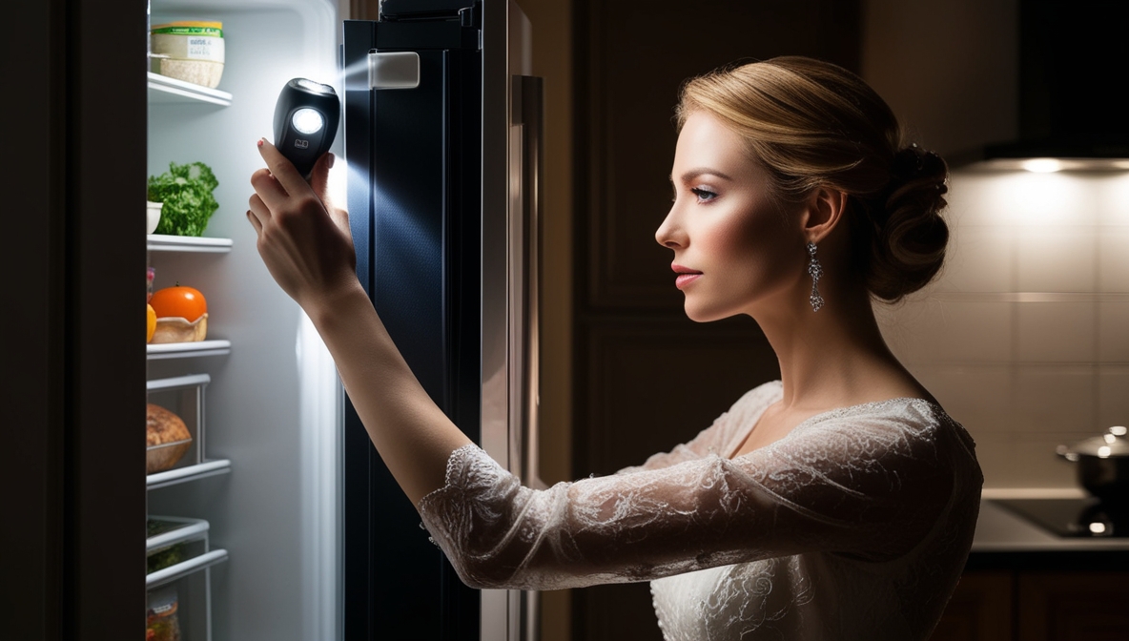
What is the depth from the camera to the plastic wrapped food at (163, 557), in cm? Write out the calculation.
Opposite edges: (147, 565), (185, 550)
Real span parallel to the image plane ~ 4.8 cm
Span in pixels = sqrt((185 - 147)**2 + (565 - 550)**2) = 41 px
Focal length ~ 810 px
Depth = focal length * real span / span in pixels = 810 * 4.8 / 41 = 94.8 cm
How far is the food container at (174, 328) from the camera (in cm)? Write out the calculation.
Opposite edges: (148, 341), (207, 314)
Real span parallel to the image plane ~ 7.9 cm
Span in pixels = sqrt((207 - 148)**2 + (341 - 314)**2) = 65 px
Depth = focal length * real span / span in pixels = 810 * 7.9 / 65 = 98.4 cm
